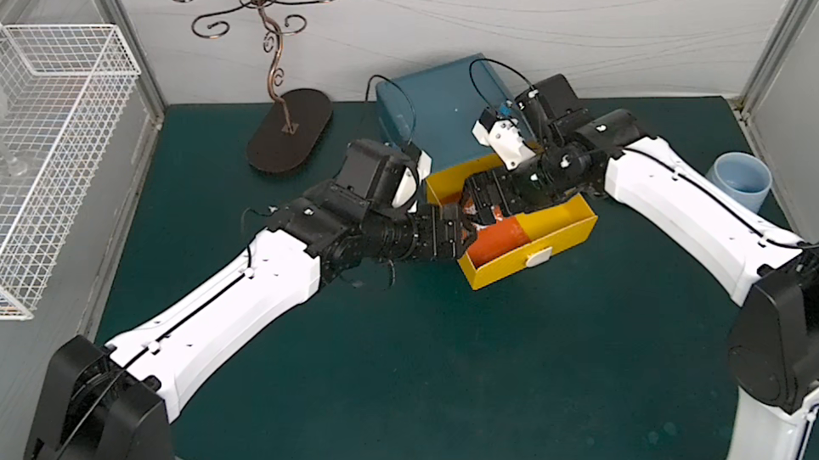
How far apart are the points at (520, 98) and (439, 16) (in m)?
0.471
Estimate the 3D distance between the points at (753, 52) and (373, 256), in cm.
89.4
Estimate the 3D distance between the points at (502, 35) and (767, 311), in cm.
81.1
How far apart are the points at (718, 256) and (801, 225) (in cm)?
72.4
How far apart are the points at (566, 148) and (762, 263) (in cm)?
21.3
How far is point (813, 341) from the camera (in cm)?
51.8
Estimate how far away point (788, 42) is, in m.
1.129
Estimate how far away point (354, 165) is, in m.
0.629
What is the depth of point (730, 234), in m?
0.535
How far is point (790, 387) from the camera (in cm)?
50.2
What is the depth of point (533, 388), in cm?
88.2
